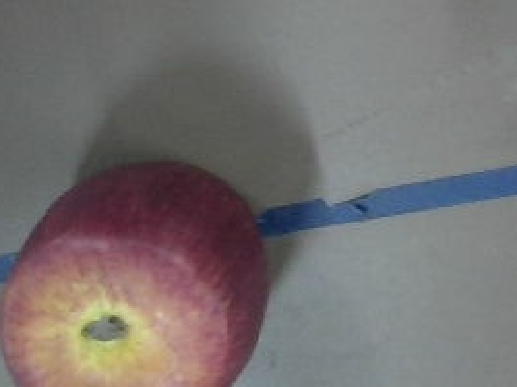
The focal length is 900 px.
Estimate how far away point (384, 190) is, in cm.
28.9
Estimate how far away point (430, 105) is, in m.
0.280
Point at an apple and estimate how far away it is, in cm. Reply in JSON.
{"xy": [134, 291], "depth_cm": 24.1}
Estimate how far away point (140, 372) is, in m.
0.244
